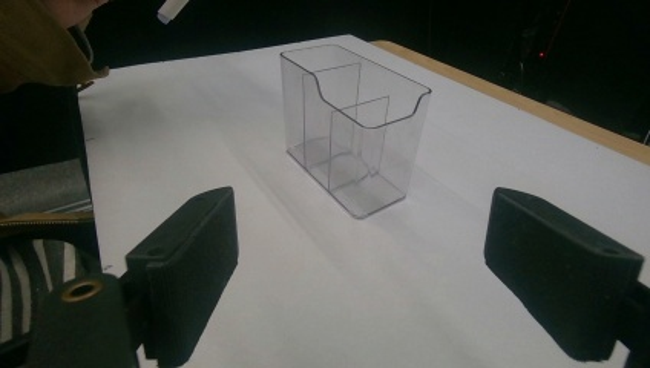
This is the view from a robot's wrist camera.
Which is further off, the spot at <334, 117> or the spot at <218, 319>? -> The spot at <334, 117>.
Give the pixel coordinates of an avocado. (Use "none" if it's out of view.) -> none
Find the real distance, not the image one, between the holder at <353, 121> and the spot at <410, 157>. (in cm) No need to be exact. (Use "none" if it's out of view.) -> About 6 centimeters.
